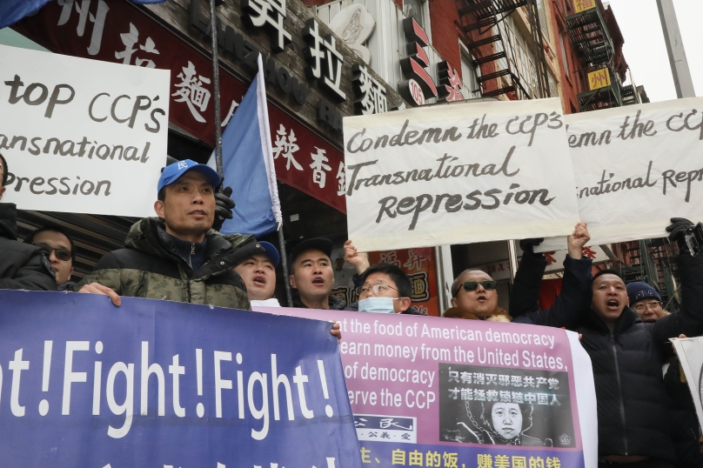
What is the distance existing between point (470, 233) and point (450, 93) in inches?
331

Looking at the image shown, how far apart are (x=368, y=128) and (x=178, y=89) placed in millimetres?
1632

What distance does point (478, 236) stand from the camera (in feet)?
14.1

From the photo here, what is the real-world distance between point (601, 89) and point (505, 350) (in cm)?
2426

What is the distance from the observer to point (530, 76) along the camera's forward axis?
63.1 feet

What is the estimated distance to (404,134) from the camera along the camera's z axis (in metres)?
4.55

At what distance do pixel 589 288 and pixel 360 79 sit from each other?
429 cm

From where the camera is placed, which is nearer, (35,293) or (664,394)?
(35,293)

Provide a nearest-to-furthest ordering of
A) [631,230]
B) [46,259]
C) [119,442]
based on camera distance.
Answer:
1. [119,442]
2. [46,259]
3. [631,230]

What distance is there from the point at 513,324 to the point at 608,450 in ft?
2.52

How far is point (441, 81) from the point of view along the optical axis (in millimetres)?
11453

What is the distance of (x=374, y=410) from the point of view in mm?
3443

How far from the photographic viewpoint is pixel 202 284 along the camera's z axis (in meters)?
2.86

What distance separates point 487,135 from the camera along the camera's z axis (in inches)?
177

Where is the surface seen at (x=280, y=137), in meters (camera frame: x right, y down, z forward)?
(-0.64, -0.88, 6.48)

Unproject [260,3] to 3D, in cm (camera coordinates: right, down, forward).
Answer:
(-79, -201, 616)

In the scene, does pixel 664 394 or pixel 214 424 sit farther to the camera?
pixel 664 394

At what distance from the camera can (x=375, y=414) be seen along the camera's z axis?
3440 millimetres

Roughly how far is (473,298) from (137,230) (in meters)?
2.16

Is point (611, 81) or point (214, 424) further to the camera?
point (611, 81)

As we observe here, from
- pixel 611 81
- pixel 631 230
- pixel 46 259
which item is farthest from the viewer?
pixel 611 81

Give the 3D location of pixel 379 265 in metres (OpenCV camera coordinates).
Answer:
(0.16, 0.18, 4.22)

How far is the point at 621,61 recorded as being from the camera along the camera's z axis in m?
33.3
